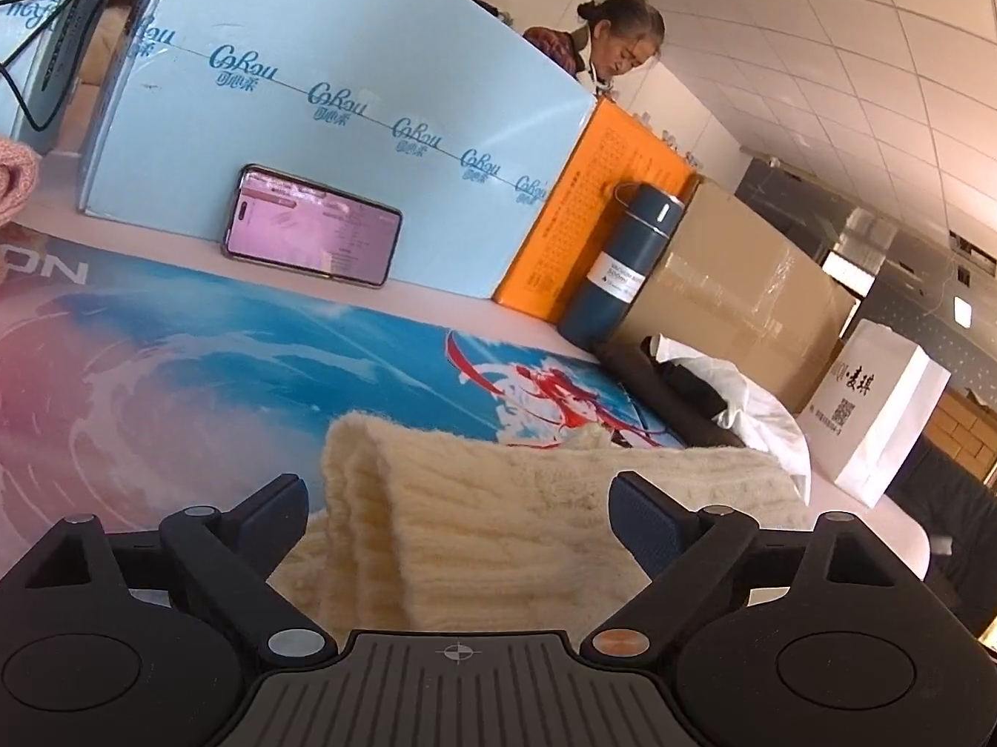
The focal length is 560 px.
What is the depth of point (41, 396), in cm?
17.7
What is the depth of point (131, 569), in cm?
7.8
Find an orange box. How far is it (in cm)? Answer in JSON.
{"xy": [600, 222], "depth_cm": 68.8}
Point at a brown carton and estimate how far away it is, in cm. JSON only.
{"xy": [740, 310], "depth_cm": 76.7}
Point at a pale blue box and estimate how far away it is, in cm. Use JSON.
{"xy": [340, 81], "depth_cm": 40.4}
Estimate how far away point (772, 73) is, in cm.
344.3
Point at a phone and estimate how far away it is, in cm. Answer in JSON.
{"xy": [310, 224], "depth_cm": 44.5}
